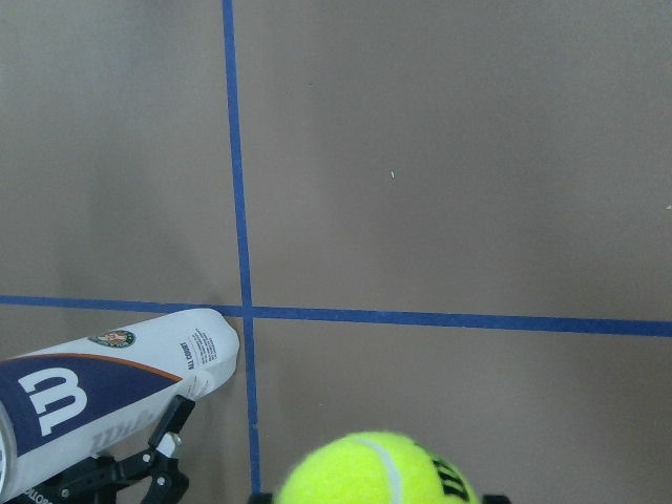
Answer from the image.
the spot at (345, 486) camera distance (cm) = 12.0
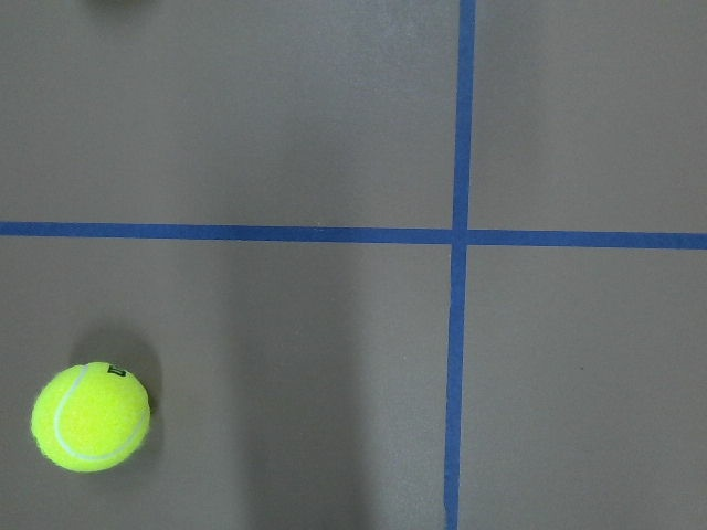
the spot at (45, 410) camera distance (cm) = 29.9
